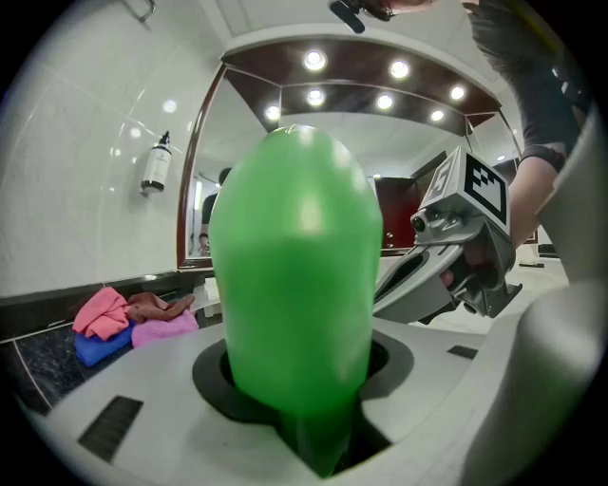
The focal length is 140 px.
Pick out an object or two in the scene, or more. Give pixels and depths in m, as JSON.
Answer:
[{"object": "green cleaner bottle", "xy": [294, 284], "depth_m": 0.049}]

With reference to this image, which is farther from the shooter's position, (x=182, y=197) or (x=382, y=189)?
(x=382, y=189)

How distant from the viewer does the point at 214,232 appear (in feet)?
0.204

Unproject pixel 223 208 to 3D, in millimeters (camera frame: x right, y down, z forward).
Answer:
(-36, -14, 60)

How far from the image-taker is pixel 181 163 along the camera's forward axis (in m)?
0.371

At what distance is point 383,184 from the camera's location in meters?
2.032

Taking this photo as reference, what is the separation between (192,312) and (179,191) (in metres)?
0.382

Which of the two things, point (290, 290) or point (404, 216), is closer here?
point (290, 290)

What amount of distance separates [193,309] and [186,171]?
0.445 metres

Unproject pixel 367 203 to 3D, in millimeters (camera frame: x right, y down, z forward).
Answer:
(29, -16, 60)

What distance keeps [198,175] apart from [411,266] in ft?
2.089

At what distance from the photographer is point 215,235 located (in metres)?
0.062

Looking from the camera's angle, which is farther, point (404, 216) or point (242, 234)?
point (404, 216)

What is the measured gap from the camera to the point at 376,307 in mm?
97

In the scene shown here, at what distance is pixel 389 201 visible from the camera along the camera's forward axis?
6.538ft

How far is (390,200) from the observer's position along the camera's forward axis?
199.0 centimetres

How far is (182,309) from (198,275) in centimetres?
19.0

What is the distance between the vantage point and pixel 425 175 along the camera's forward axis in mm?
1872
